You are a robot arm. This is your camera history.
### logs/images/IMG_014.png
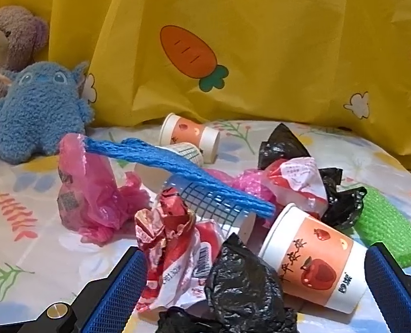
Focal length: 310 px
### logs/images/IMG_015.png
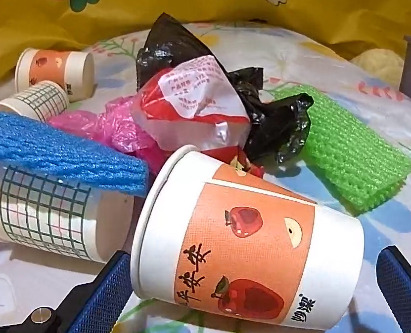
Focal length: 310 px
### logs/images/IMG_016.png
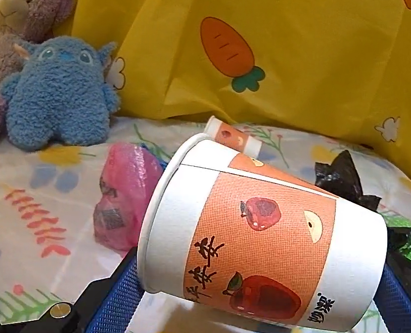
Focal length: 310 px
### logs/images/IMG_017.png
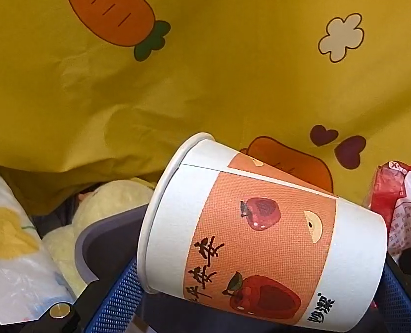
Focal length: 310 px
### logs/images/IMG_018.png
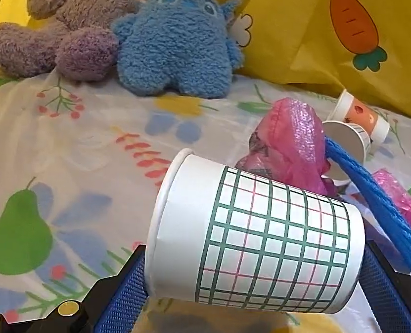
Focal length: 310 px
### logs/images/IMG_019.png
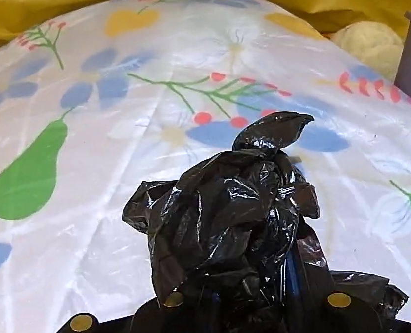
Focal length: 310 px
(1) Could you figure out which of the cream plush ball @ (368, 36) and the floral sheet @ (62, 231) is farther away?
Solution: cream plush ball
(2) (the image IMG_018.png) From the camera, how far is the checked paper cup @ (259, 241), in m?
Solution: 0.097
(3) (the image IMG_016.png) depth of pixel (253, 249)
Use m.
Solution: 0.090
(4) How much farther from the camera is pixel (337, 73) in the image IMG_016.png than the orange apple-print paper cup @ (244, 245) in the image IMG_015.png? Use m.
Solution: 0.384
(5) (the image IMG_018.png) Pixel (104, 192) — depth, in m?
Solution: 0.241
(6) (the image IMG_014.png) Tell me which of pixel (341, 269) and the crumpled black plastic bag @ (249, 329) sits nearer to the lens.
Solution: crumpled black plastic bag @ (249, 329)
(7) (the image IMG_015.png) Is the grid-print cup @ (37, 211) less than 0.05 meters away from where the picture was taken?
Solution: No
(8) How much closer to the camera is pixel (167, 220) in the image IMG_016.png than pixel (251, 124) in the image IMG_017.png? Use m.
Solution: 0.331
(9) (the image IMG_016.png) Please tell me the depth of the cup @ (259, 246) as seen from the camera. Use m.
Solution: 0.090
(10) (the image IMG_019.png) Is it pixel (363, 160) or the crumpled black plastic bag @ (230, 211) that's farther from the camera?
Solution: pixel (363, 160)
